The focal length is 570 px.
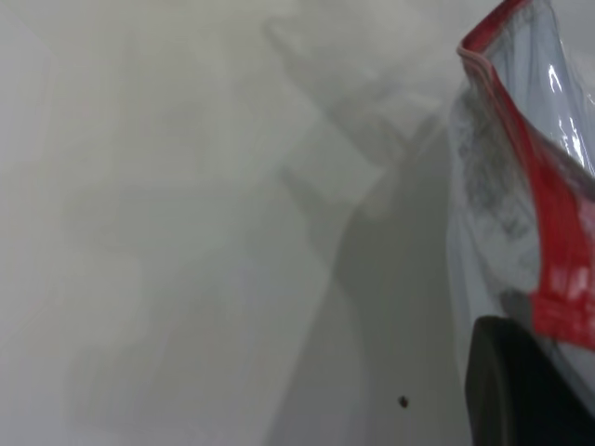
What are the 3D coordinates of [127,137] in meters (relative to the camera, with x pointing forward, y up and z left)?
(0.306, 0.049, 0.094)

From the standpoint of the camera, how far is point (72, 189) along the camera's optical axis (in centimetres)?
28.2

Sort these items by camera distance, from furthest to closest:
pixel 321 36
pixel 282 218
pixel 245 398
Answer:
pixel 321 36, pixel 282 218, pixel 245 398

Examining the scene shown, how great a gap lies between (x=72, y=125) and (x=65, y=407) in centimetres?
15.0

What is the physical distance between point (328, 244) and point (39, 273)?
13.5cm

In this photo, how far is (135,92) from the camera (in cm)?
32.4

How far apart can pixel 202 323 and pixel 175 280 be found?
0.025 metres

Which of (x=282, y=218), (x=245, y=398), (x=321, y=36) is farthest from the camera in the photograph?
(x=321, y=36)

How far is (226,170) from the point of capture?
0.305m

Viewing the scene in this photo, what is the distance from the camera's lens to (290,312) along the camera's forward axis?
0.873 feet

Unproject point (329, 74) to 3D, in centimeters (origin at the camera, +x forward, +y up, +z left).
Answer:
(36.2, 9.8, -1.6)

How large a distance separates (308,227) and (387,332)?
67mm

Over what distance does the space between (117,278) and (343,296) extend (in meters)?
0.106

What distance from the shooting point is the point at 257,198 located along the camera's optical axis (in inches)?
11.77

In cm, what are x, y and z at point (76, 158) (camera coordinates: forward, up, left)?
(29.2, 3.6, 11.6)

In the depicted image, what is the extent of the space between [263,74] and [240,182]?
8.6cm

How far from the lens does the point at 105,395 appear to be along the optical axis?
0.230m

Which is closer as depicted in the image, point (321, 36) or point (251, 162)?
point (251, 162)

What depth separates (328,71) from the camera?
1.194 feet

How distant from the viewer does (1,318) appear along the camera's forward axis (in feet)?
0.787

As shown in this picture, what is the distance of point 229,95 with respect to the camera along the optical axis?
336 millimetres

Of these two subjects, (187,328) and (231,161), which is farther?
(231,161)
